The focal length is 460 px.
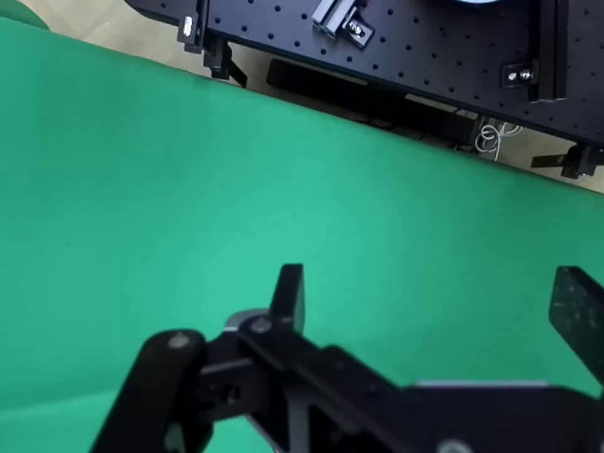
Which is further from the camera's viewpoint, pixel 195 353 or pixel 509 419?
pixel 195 353

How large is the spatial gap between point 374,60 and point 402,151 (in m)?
0.11

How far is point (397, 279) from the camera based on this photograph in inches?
22.99

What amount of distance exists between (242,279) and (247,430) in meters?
0.20

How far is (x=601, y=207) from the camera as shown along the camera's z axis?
55.5cm

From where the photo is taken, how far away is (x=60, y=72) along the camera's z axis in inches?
22.90

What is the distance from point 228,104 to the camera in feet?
1.88

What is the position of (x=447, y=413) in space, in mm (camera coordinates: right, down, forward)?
(26, 34, 81)

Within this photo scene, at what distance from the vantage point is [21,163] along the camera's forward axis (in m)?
0.60

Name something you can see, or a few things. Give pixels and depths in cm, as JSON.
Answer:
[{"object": "black perforated base plate", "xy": [442, 56], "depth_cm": 53.6}]

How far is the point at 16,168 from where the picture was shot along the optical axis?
1.973ft

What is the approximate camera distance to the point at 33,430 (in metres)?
0.64

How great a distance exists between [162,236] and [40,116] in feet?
0.66

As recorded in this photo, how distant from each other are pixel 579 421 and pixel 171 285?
56.8 cm

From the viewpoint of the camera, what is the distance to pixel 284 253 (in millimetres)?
590

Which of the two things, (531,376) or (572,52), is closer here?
(572,52)

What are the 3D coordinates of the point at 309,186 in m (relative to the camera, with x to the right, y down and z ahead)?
(0.011, -0.050, 0.577)
